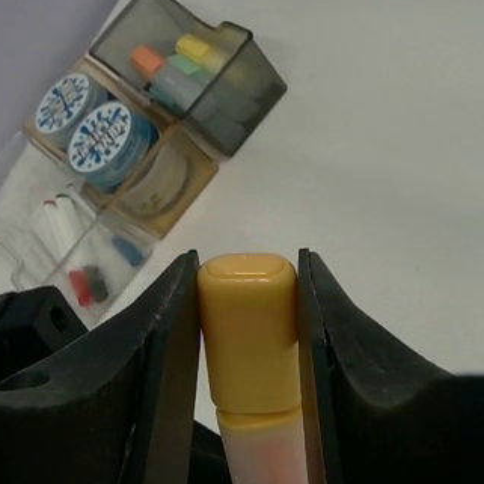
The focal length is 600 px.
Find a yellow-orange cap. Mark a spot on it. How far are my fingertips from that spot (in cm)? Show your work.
Where the fingertips would meet: at (250, 268), depth ≈ 14.9 cm
Yellow-orange cap: at (246, 291), depth ≈ 13.4 cm
Ahead = object depth - fingertip depth = 13.4 - 14.9 = -1.5 cm
Right of the fingertips ≈ 0.0 cm
Down from the fingertips ≈ 0.3 cm
Distance = sqrt(ahead^2 + right^2 + down^2) = sqrt((-1.5)^2 + 0.0^2 + 0.3^2) = 1.5 cm
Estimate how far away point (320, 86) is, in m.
0.447
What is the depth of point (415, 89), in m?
0.403
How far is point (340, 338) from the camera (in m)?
0.091
